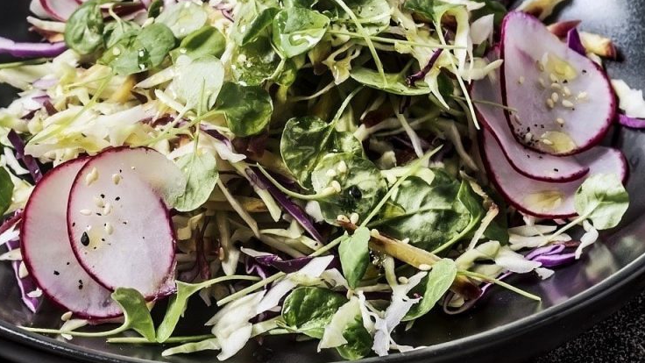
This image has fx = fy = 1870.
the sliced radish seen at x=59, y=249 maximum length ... 3.4 cm
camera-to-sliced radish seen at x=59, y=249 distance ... 42.9 cm
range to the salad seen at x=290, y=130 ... 43.8 cm
